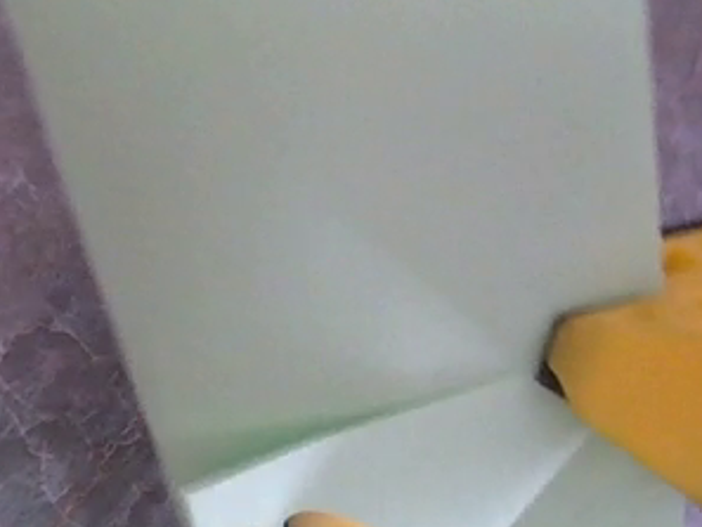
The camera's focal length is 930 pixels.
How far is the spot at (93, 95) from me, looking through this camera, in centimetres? That's 12.9 cm.
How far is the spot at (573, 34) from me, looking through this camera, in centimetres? That's 14.5 cm.
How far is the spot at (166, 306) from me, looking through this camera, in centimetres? That's 14.5 cm.
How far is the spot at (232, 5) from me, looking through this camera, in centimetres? That's 12.9 cm.
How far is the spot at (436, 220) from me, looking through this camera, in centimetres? That's 15.2 cm.
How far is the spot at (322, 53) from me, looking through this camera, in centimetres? That's 13.5 cm.
